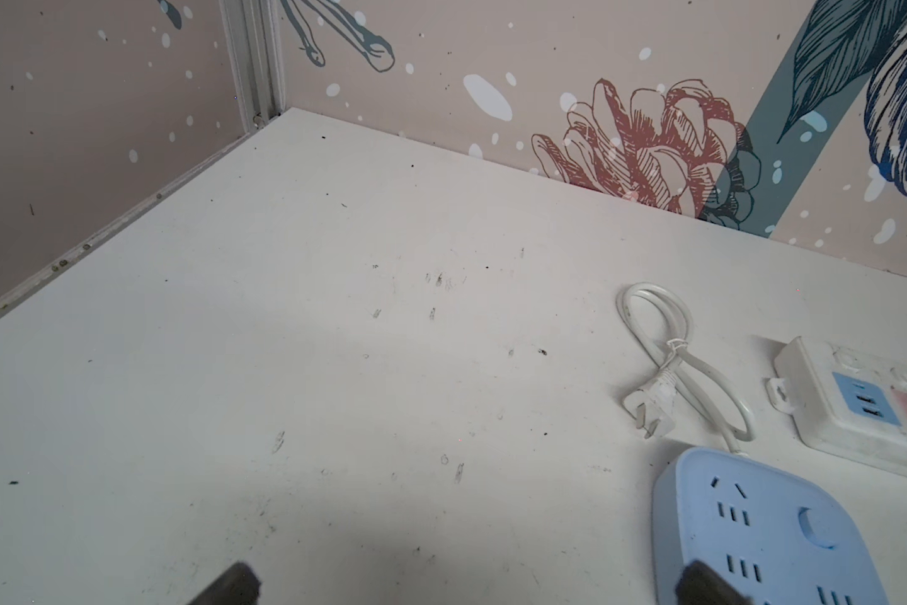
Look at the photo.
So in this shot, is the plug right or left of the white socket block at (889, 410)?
left
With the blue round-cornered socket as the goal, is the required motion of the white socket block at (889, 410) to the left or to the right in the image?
left
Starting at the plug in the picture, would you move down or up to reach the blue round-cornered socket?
down
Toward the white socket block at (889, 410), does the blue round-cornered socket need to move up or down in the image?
up
